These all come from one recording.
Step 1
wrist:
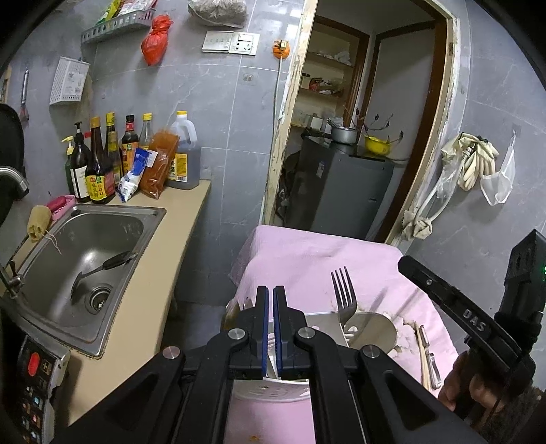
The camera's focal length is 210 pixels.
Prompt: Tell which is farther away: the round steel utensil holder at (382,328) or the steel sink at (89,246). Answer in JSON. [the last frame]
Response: {"answer": "steel sink"}

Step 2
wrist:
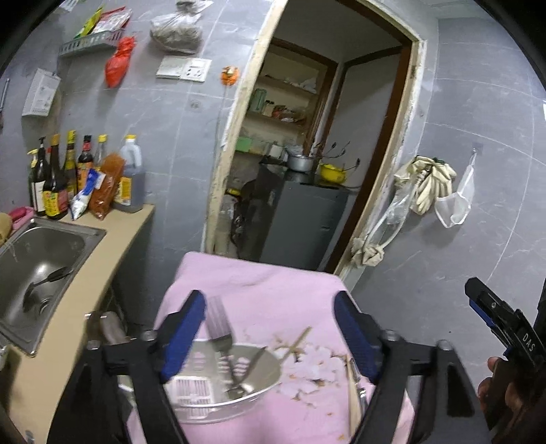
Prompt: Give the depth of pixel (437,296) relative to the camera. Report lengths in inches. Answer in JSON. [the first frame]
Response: {"answer_in": 4.6}

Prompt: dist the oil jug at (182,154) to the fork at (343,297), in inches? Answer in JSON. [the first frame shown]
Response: {"answer_in": 22.7}

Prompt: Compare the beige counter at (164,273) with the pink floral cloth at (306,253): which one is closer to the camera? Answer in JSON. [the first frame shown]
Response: {"answer": "beige counter"}

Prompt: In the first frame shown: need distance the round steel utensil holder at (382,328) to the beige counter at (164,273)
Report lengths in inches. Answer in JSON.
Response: {"answer_in": 14.3}

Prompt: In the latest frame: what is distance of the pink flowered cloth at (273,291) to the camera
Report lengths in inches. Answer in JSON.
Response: {"answer_in": 19.1}

